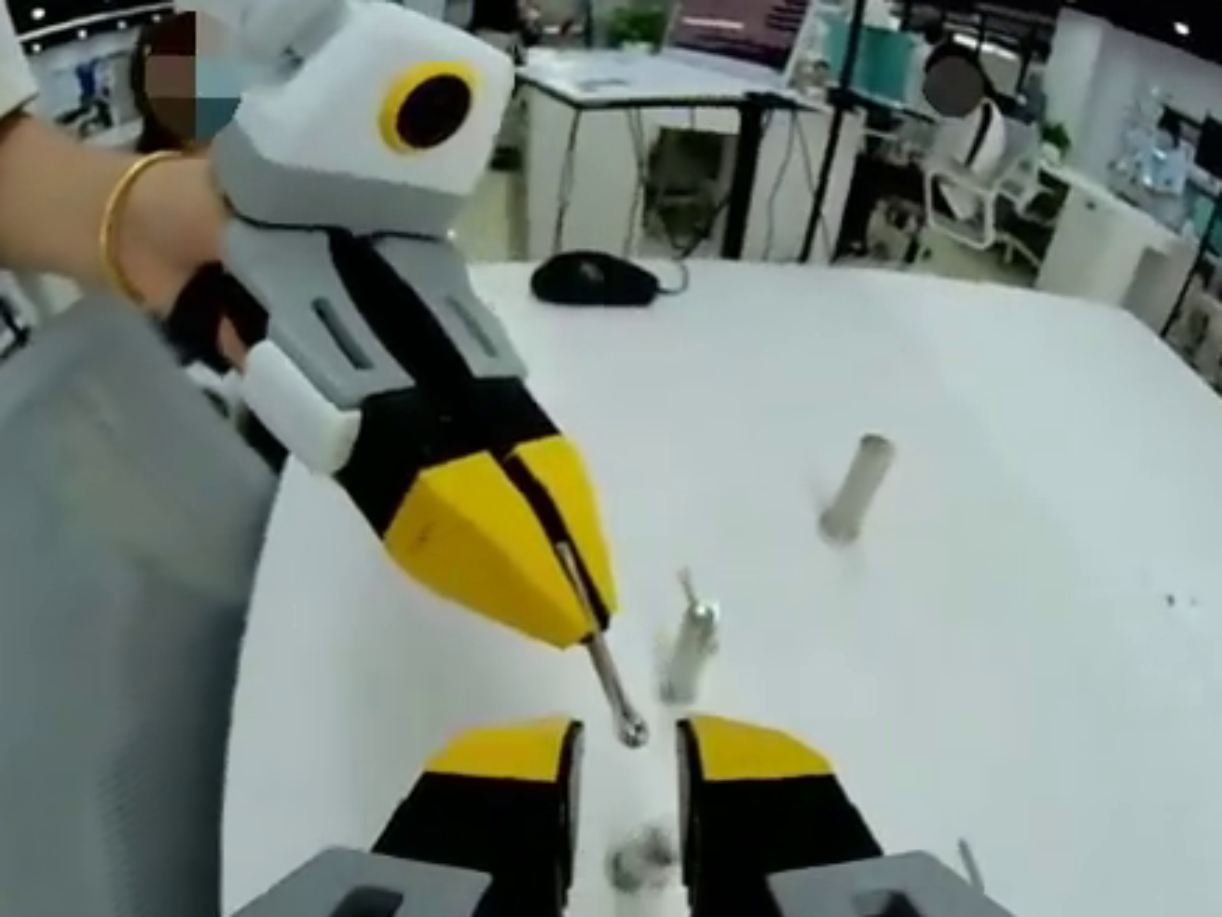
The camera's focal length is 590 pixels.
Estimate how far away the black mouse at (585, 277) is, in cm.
50.6
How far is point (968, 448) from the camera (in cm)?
38.8
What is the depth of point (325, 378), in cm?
11.3
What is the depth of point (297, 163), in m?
0.115
